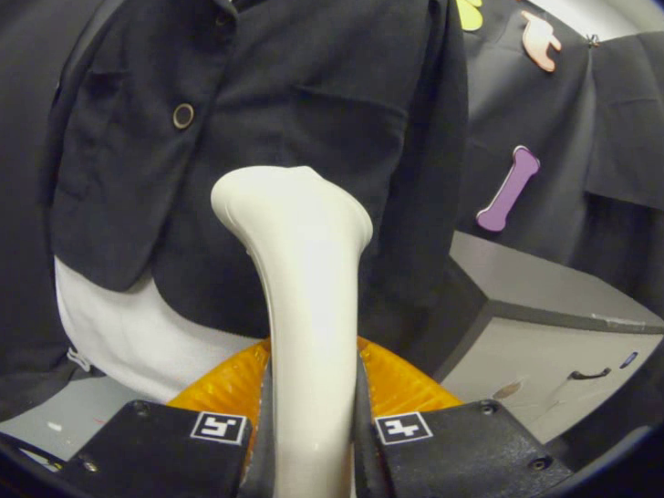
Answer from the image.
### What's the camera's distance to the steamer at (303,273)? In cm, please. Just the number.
12.2

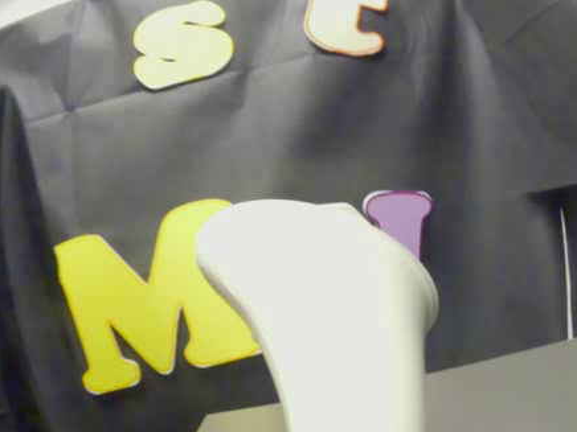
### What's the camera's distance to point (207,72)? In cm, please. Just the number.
80.6

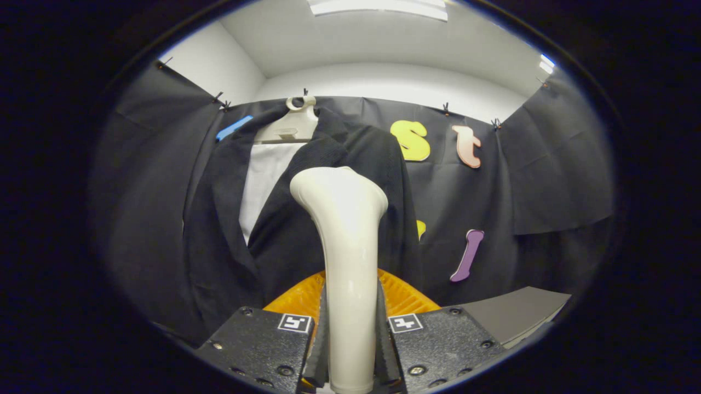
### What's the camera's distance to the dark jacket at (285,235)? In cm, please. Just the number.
22.4

